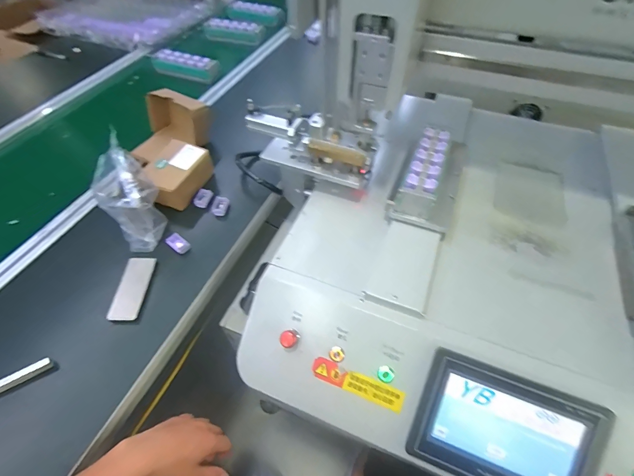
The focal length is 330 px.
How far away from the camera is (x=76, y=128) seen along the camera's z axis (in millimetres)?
842

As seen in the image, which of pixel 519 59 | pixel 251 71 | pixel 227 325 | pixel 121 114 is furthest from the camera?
pixel 251 71

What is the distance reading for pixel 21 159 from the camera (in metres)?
0.775

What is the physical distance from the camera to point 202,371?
1.078m

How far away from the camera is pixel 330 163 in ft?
1.844

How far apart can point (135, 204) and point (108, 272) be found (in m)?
0.189

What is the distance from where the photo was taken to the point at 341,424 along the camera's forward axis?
0.459 meters

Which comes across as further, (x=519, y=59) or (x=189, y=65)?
(x=189, y=65)

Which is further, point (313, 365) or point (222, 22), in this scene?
point (222, 22)

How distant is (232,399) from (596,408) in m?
0.995

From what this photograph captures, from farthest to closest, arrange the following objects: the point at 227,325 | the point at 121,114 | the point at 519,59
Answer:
1. the point at 121,114
2. the point at 227,325
3. the point at 519,59

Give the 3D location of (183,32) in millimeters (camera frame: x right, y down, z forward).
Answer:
(-441, -680, 1099)

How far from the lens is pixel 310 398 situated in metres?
0.472

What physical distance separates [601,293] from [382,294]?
1.013ft

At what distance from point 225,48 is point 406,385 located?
1153 mm

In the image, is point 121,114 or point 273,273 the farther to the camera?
point 121,114

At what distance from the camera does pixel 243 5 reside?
46.35 inches

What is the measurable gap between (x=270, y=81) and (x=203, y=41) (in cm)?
33.4

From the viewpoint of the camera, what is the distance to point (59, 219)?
61.7 cm

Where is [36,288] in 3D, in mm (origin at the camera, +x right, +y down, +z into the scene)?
(-472, 86, 560)

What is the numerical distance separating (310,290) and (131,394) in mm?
278

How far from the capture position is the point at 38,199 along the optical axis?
80.7cm

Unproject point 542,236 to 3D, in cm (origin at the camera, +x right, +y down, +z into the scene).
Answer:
(36.0, -0.3, 53.2)
